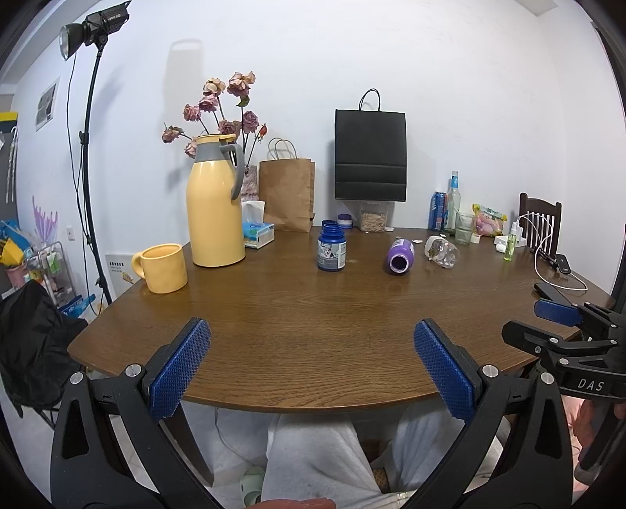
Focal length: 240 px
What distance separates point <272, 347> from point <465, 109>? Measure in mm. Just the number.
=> 1179
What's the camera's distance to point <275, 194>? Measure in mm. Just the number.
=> 857
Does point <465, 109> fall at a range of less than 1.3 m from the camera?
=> Yes
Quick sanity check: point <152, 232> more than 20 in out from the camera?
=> Yes
